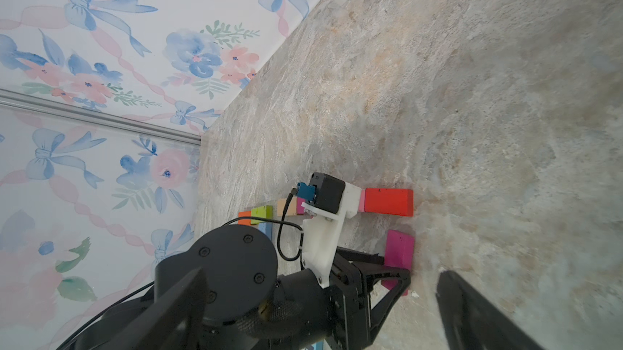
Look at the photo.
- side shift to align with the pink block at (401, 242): Right 8.5 centimeters.
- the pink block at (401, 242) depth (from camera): 28.5 centimeters.
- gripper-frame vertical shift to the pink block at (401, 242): Down 13.4 centimeters.
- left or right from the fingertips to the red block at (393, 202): Right.
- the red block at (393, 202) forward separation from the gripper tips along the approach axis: 17.8 centimeters.
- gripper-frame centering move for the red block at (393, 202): Right 8.1 centimeters, down 10.5 centimeters.
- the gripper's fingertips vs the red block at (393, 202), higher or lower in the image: Lower.
